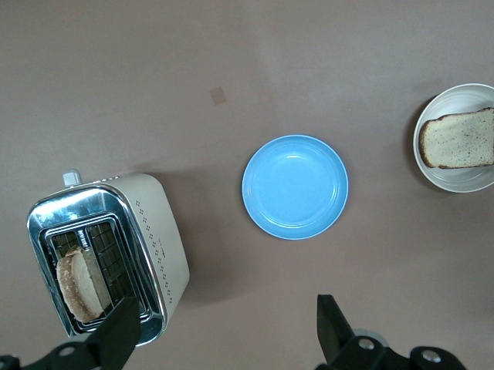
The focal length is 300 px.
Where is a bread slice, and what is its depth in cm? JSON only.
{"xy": [455, 140], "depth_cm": 55.2}
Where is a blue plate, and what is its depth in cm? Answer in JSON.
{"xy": [296, 179], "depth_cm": 57.1}
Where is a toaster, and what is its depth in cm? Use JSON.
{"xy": [117, 219], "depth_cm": 40.8}
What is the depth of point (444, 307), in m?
0.612
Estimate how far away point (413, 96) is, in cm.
55.7
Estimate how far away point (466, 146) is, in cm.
55.3
